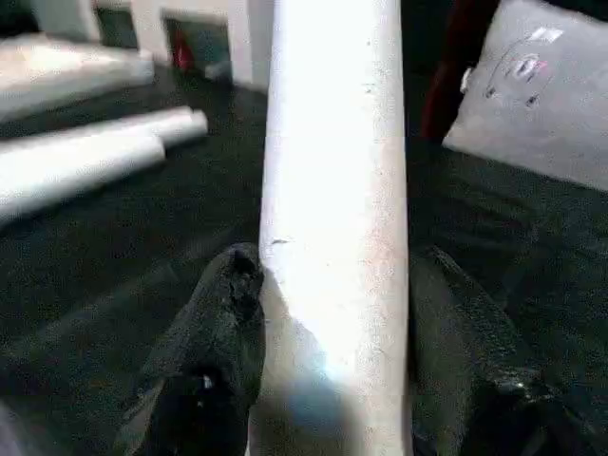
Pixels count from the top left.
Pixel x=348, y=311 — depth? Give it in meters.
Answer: Somewhere near 0.085 meters.
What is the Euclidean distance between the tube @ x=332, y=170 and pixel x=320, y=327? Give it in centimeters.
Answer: About 3.8 centimeters, straight-line.
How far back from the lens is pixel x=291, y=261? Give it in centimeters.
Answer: The camera is 9.1 centimeters from pixel x=291, y=261.
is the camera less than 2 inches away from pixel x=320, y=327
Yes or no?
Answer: No.
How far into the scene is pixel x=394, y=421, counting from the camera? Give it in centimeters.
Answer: About 8.3 centimeters.
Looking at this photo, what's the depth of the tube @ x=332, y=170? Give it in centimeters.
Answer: I'd say 9.5 centimeters.
